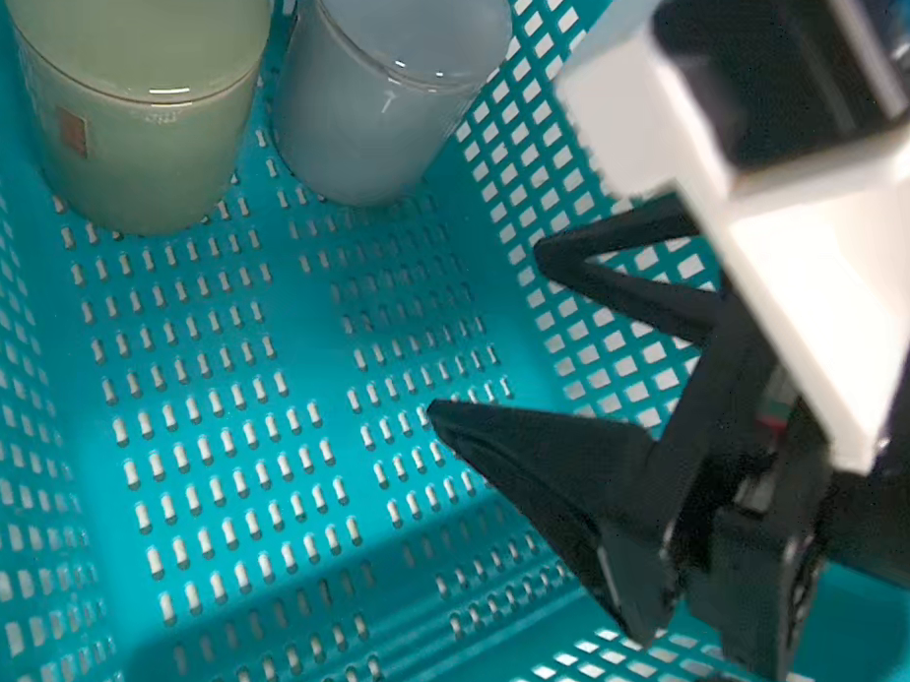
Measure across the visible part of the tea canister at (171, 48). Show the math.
True span ~ 7.6 cm
Edge pixels: (26, 83), (267, 25)
Span in the image = sqrt((267 - 26)**2 + (83 - 25)**2) = 248 px
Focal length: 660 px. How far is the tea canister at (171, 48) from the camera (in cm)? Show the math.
Depth = focal length * true span / span in the image = 660 * 7.6 / 248 = 20.2 cm
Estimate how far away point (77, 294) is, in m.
0.256
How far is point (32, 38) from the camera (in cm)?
19.3
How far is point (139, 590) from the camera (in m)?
0.229
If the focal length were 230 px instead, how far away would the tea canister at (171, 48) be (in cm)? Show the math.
Depth = focal length * true span / span in the image = 230 * 7.6 / 248 = 7.0 cm
